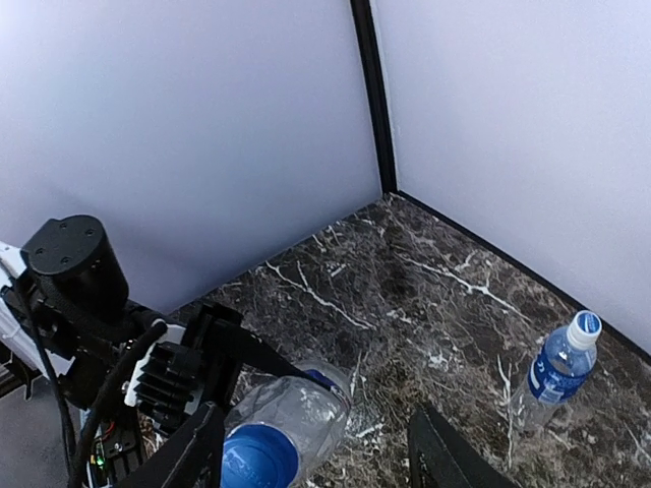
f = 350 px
**Question:** Distance of the spot at x=270, y=353 from the lens? (Unit: cm) Leave out the unit.
**Answer:** 21.5

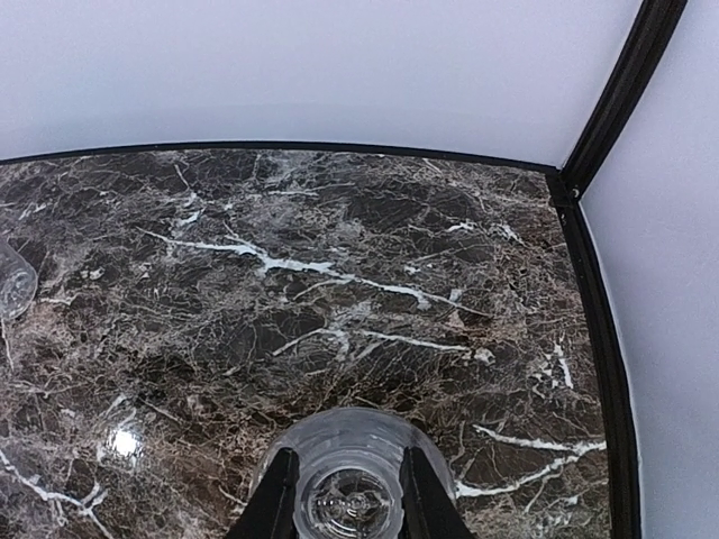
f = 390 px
**Question:** Distance of the spot at x=418, y=225 from the lens? (Unit: cm) Leave out the unit.
**Answer:** 34.4

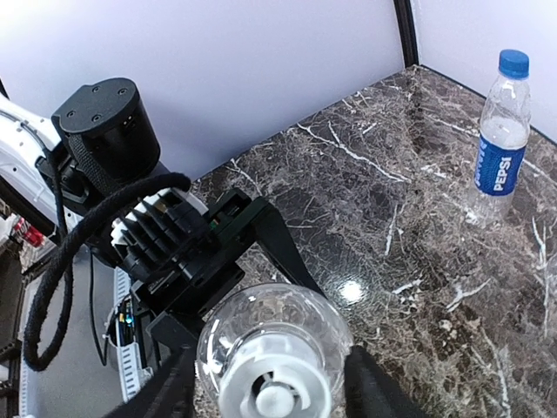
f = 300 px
**Question:** Distance of the spot at x=471, y=57 from the lens? (Unit: cm) Leave out the unit.
**Answer:** 47.1

